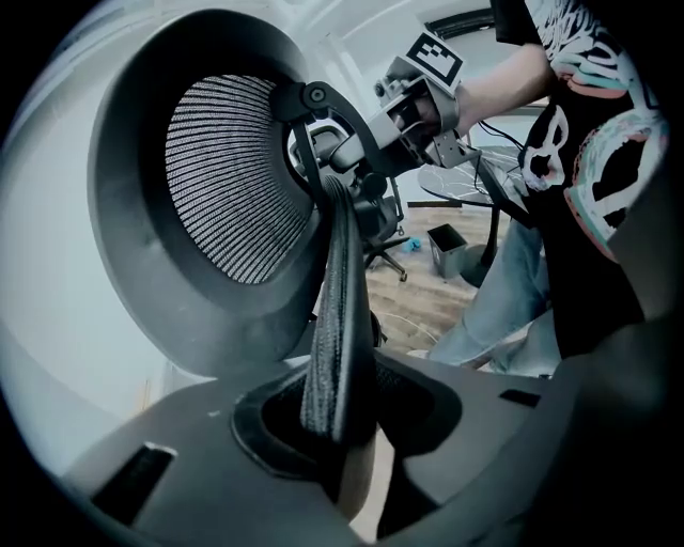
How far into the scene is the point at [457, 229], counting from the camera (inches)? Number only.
49.0
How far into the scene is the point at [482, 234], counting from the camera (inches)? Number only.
42.7
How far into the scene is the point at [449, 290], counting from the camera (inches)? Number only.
37.8
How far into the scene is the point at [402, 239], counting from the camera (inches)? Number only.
50.3
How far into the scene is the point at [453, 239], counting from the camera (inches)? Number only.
37.6
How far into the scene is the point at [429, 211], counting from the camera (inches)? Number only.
62.2
